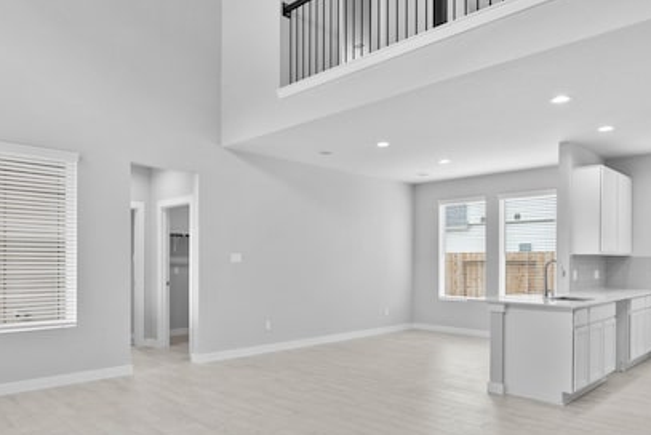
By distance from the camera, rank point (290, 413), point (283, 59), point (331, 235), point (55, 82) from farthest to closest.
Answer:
point (331, 235) > point (283, 59) > point (55, 82) > point (290, 413)

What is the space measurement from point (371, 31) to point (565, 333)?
5.06m

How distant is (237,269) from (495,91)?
3.64m

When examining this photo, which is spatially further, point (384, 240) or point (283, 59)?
point (384, 240)

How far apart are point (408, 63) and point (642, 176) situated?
4.31 metres

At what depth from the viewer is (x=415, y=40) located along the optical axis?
415 cm

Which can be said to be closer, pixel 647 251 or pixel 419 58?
pixel 419 58

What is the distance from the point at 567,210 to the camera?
19.7 feet

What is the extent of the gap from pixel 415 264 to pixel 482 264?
128cm

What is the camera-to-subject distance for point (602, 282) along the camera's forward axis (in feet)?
22.7

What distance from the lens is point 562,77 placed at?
12.9 ft

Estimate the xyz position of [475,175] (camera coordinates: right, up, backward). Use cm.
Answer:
(243, 66, -832)

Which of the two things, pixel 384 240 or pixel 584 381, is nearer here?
pixel 584 381

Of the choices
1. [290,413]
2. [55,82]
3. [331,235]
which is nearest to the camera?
[290,413]

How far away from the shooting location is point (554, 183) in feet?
25.0

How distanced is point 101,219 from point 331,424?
10.4 ft

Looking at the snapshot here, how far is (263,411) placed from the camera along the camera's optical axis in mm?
3917

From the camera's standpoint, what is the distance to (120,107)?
210 inches

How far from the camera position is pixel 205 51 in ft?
20.2

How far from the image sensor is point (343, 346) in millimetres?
7053

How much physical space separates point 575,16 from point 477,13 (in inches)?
26.8

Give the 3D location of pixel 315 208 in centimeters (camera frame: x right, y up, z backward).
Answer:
(-15, 11, -740)

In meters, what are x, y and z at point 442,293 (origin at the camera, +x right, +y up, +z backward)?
(2.04, -1.36, -8.76)
